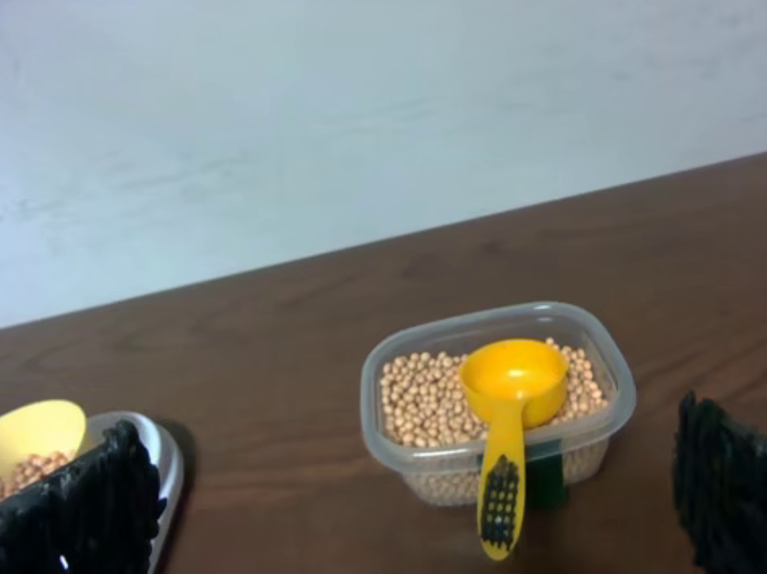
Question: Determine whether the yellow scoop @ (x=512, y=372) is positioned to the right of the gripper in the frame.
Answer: Yes.

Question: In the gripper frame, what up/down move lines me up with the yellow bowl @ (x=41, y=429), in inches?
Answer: Down by 7.2 in.

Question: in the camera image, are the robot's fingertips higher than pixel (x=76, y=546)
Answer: Yes.

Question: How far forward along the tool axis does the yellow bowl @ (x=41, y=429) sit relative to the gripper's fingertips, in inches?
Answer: Approx. 8.8 in.

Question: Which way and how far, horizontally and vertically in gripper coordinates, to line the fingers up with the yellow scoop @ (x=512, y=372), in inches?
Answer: Right by 2.9 in, then down by 5.0 in.

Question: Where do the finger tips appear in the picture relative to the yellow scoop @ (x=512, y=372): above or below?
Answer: Below.

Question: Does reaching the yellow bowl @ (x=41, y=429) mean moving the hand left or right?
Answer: Left.

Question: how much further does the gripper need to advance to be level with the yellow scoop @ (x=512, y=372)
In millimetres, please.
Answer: Approx. 217 mm.

